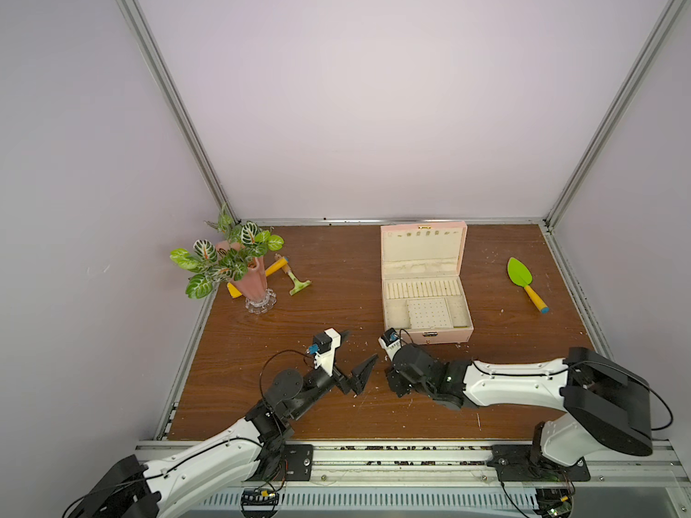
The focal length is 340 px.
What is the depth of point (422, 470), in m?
0.745
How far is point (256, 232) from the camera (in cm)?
81.7
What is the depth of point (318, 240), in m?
1.196
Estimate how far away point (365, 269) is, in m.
1.104
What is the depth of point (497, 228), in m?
1.225
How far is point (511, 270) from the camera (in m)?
1.090
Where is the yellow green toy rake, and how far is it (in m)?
(298, 285), 1.056 m
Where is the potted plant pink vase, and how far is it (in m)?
(237, 259), 0.874 m
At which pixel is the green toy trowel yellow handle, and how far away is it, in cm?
(518, 273), 109.1 cm
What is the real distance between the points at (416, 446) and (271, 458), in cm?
33.0
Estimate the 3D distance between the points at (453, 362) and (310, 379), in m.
0.288
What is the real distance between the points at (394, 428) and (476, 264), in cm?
58.1
